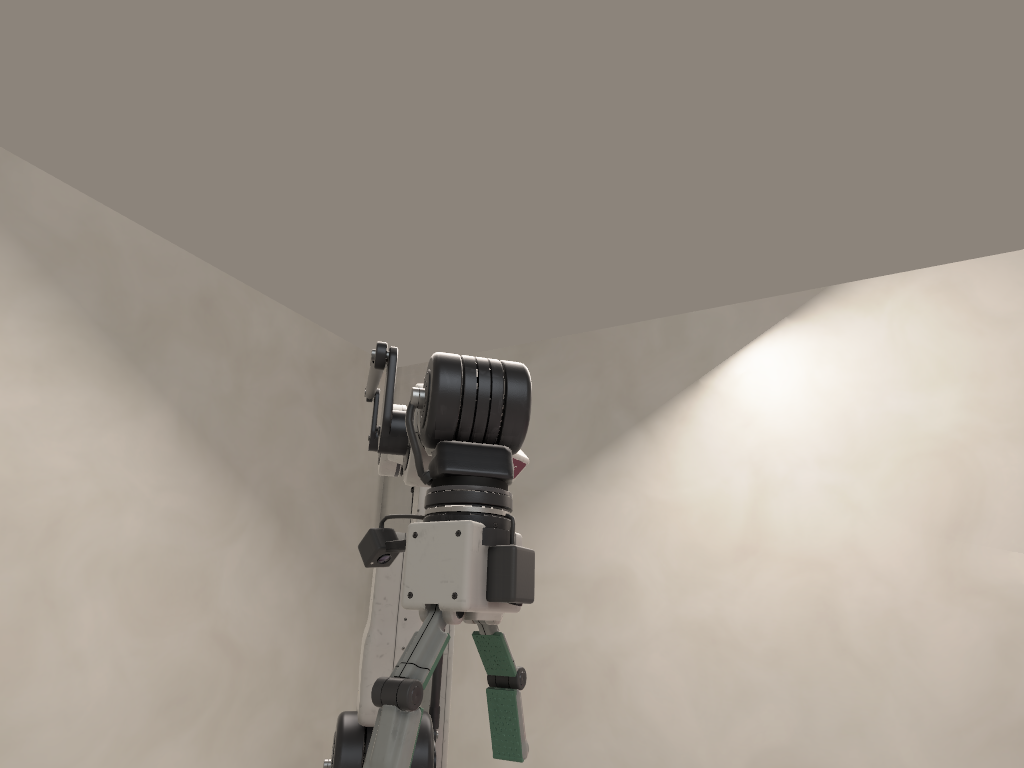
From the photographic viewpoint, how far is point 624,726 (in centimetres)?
238.7

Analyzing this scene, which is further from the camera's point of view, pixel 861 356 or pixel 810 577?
pixel 861 356

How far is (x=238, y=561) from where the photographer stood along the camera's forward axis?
2464 millimetres

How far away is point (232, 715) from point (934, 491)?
2.712 metres

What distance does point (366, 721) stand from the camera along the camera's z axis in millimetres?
816

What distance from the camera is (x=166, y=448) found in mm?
2262

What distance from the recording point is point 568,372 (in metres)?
3.019

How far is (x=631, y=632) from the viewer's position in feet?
8.162

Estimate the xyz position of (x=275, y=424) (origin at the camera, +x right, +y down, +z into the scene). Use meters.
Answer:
(-1.049, 0.180, 2.728)

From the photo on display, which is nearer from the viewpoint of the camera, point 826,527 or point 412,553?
point 412,553

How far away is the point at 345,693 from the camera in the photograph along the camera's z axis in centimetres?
287.2

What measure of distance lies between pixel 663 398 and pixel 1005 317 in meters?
1.269

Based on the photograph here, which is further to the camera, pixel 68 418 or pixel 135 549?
pixel 135 549

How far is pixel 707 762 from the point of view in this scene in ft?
7.289

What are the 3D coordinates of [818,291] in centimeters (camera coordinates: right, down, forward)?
(128.8, -38.9, 258.6)

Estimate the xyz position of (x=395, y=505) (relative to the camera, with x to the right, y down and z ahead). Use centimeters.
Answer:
(-61.4, 64.0, 324.2)

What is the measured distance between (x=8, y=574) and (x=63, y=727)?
1.634 ft

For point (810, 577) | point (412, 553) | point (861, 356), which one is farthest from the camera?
point (861, 356)

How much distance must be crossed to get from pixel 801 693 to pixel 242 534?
2.190 m

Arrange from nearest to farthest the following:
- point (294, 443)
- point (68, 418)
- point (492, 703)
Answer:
point (492, 703) → point (68, 418) → point (294, 443)

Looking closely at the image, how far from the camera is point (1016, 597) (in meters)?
1.978

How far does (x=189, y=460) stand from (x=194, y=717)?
921mm

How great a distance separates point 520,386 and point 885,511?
2.270 meters
